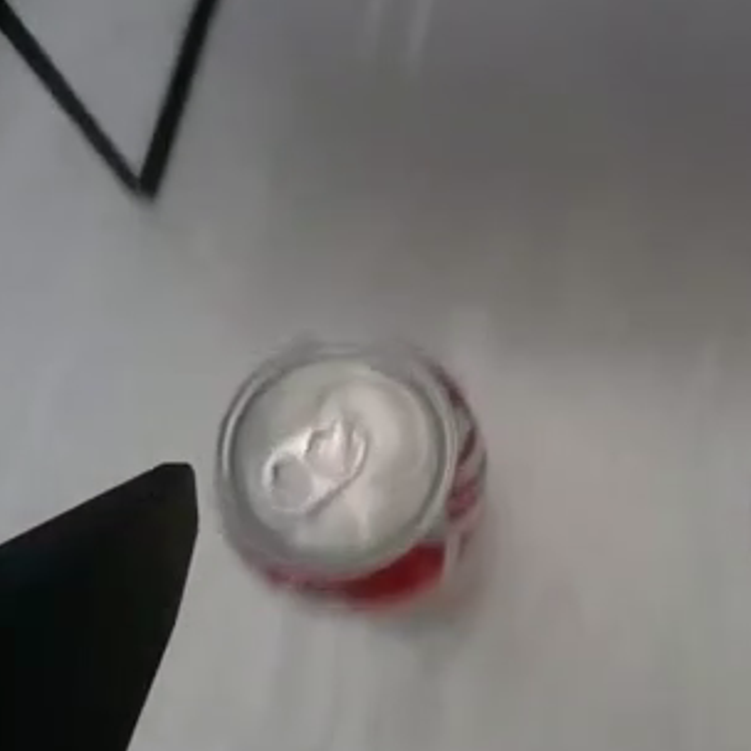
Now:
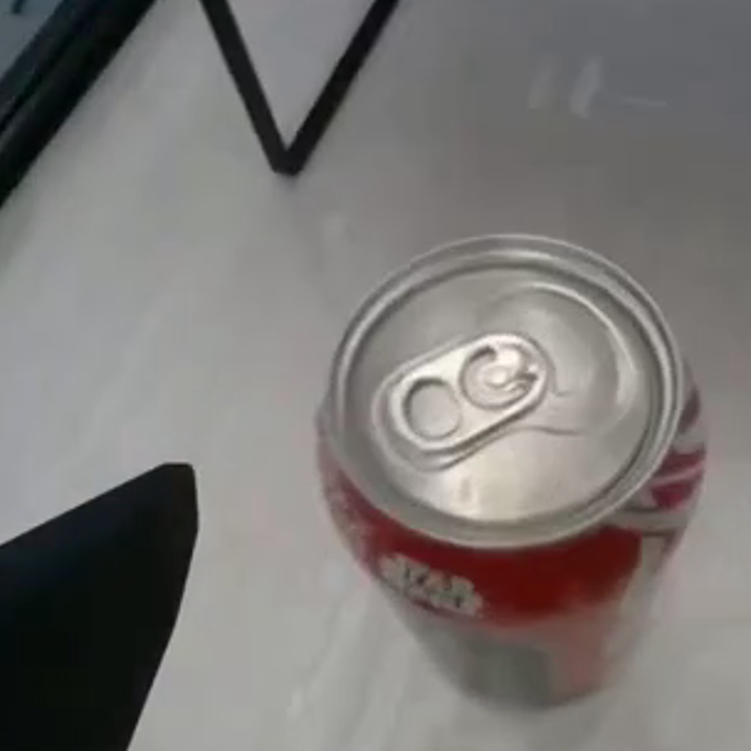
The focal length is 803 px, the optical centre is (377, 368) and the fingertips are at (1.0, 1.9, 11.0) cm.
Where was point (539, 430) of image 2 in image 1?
[366, 485]
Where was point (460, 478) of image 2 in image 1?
[319, 524]
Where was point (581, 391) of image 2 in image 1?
[389, 455]
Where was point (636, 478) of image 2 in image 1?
[434, 506]
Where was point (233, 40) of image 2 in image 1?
[52, 75]
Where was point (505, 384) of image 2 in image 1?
[337, 457]
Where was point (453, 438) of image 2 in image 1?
[308, 499]
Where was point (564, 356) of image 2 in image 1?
[374, 431]
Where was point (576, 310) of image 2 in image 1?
[380, 393]
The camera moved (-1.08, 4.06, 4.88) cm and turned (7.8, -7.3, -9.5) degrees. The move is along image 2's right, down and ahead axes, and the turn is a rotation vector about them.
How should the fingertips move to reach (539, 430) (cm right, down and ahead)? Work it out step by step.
Match in image 1: (366, 485)
Lens distortion: small
With the camera's turn undone = (366, 485) rotated by (-7.8, 7.3, 9.5) degrees = (440, 605)
Shift in y = 605 - 430 = 175 px
Pixels from centre = 605 - 368 = 237 px
Depth = (focal length · move down - pixels from centre · move ahead) / shift = (803 · 4.06 - 237 · 4.88) / 175 = (3260.18 - 1156.56) / 175 = 2103.62 / 175 = 12.0 cm
Right of the camera = (x - centre x) · depth / focal length = (539 - 377) · 12.0 / 803 = 2.4 cm
Down from the camera = (y - centre y) · depth / focal length = (430 - 368) · 12.0 / 803 = 0.9 cm
Offset = (right, down, depth) - fingertips = (2.4, 0.9, 12.0) - (1.0, 1.9, 11.0) = (1.4, -1.0, 1.0) cm
If I closed now, would that point be between the fingertips? maybe
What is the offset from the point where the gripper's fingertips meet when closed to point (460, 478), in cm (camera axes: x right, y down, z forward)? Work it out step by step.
Match in image 1: (319, 524)
Lens distortion: small
With the camera's turn undone = (319, 524) rotated by (-7.8, 7.3, 9.5) degrees = (386, 636)
Shift in y = 636 - 478 = 158 px
Pixels from centre = 636 - 368 = 268 px
Depth = (focal length · move down - pixels from centre · move ahead) / shift = (803 · 4.06 - 268 · 4.88) / 158 = (3260.18 - 1307.84) / 158 = 1952.34 / 158 = 12.4 cm
Right of the camera = (x - centre x) · depth / focal length = (460 - 377) · 12.4 / 803 = 1.3 cm
Down from the camera = (y - centre y) · depth / focal length = (478 - 368) · 12.4 / 803 = 1.7 cm
Offset = (right, down, depth) - fingertips = (1.3, 1.7, 12.4) - (1.0, 1.9, 11.0) = (0.3, -0.2, 1.4) cm
If I closed now, would that point be between the fingertips? maybe
